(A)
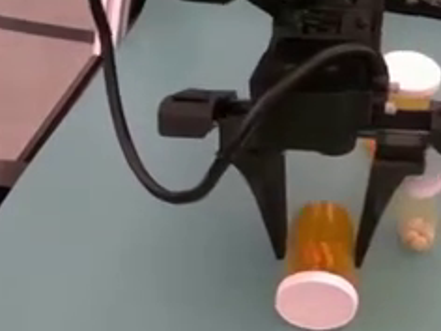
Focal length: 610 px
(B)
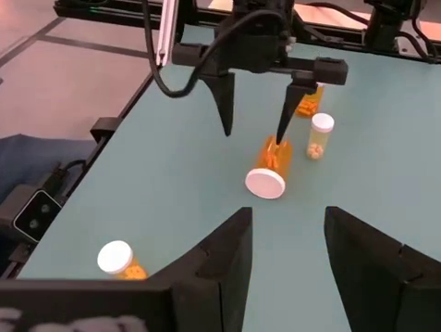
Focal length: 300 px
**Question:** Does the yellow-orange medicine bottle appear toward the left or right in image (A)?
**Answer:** right

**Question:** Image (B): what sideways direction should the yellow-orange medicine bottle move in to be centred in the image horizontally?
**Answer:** right

